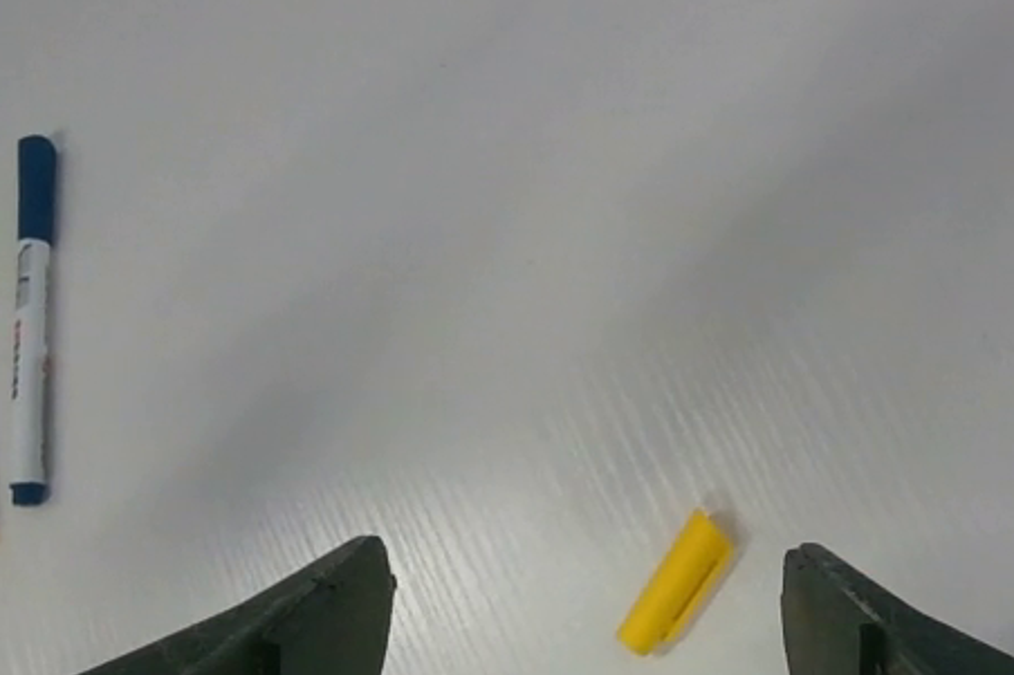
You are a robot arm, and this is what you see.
Knock the dark blue cap at (37,149) into the yellow cap at (701,552): which way does the yellow cap at (701,552) go on camera, right or left?
[A] right [B] left
Answer: [A]
From the camera's view, to catch the dark blue cap at (37,149) before it topples sideways into the yellow cap at (701,552), put the support on its right or left side?
[A] right [B] left
Answer: [A]
